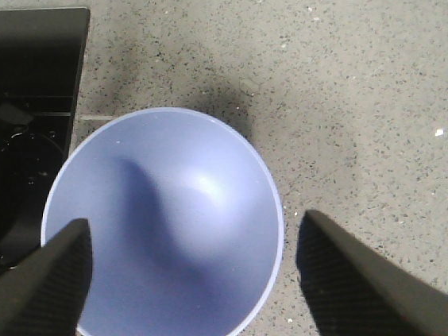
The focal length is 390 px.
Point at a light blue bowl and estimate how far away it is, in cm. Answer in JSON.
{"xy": [175, 193], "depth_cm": 30.3}
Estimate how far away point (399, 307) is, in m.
0.067
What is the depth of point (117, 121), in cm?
25.8
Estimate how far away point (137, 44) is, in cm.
35.8
